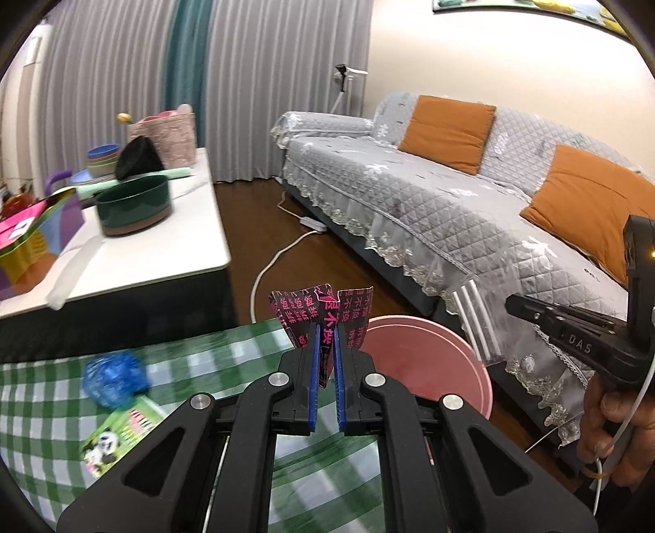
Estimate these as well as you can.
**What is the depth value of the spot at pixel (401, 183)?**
around 70.2 cm

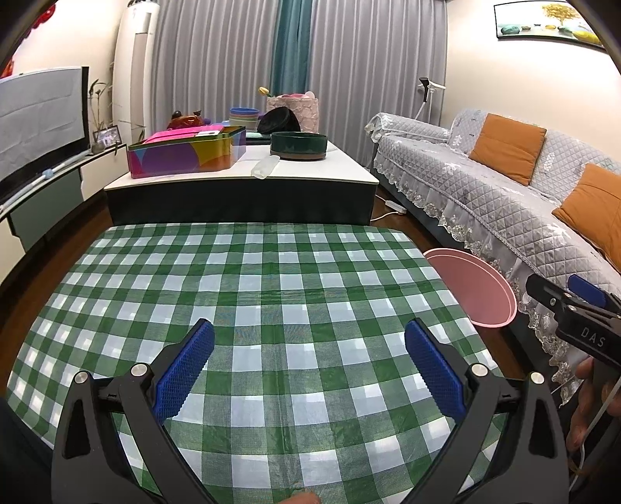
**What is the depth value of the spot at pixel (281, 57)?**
around 155.9 cm

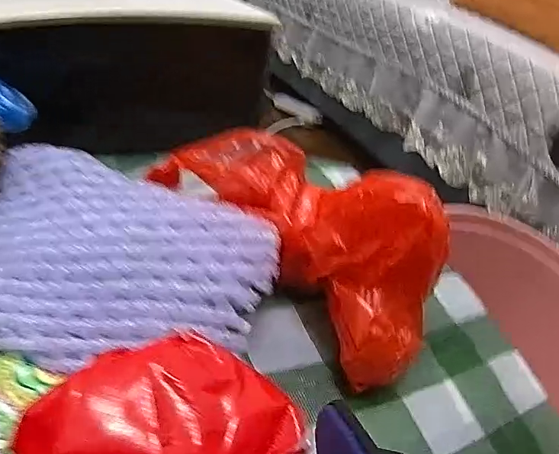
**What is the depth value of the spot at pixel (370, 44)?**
around 99.3 cm

